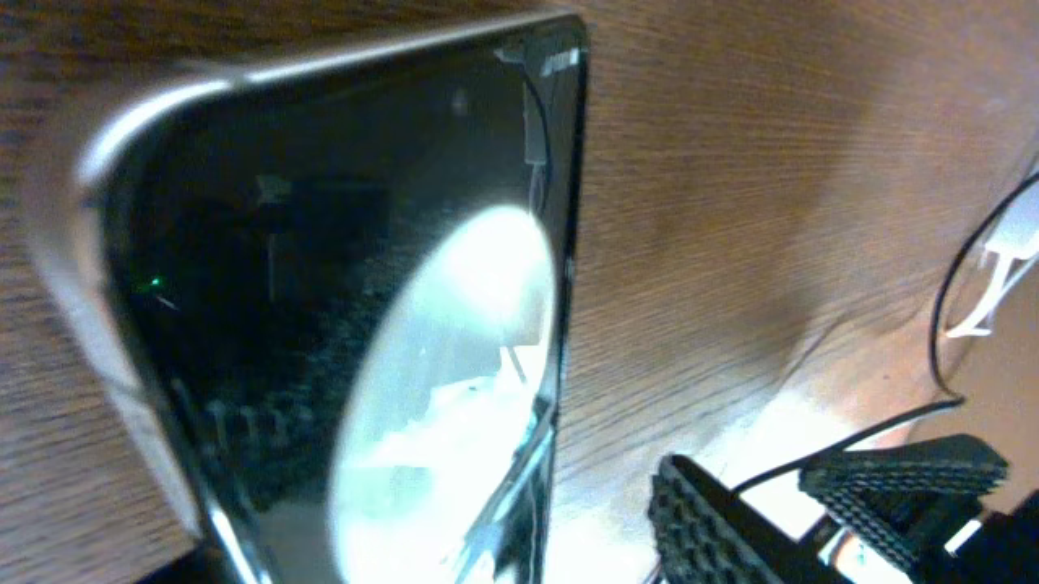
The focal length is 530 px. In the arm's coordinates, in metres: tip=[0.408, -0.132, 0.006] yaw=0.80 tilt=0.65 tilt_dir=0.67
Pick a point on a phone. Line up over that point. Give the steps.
Phone: pixel (301, 210)
Spot straight below the gripper: (482, 444)
Offset right in the picture ≈ -0.024 m
Offset up in the picture ≈ 0.055 m
Picture right, in the arm's axes = (cos(yaw), sin(yaw)) = (cos(0.80), sin(0.80)) = (0.697, 0.717)
Picture up, in the arm's axes = (-sin(yaw), cos(yaw)) = (-0.717, 0.697)
Move = offset right × picture right + offset up × picture up = -0.024 × (0.697, 0.717) + 0.055 × (-0.717, 0.697) = (-0.056, 0.021) m
New position = tip + move = (0.408, -0.132) + (-0.056, 0.021) = (0.352, -0.111) m
Length of the move = √((-0.056)² + 0.021²) = 0.060 m
Already lined up (within 0.02 m)? 0.060 ≥ 0.02, so no
